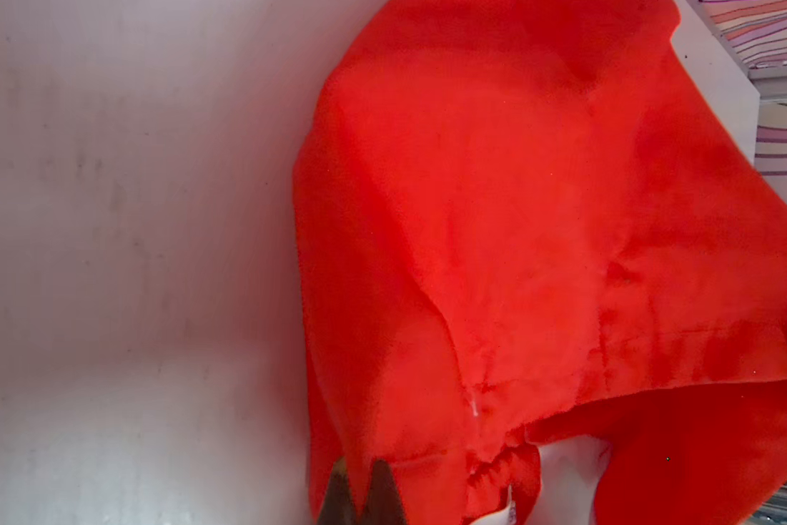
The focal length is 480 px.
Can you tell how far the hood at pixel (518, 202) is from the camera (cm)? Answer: Around 16.5 centimetres.
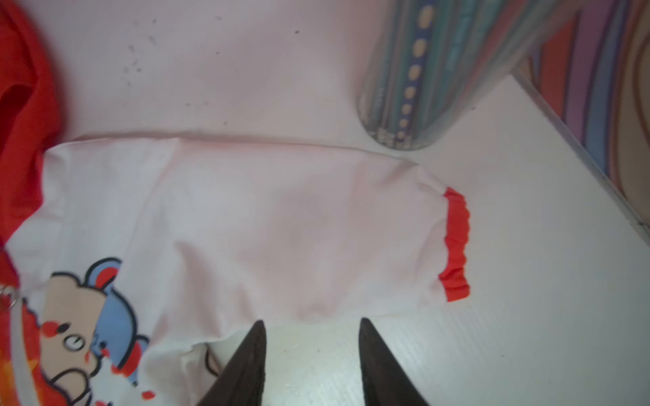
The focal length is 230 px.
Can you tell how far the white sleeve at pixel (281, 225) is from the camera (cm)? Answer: Around 19.9 centimetres.
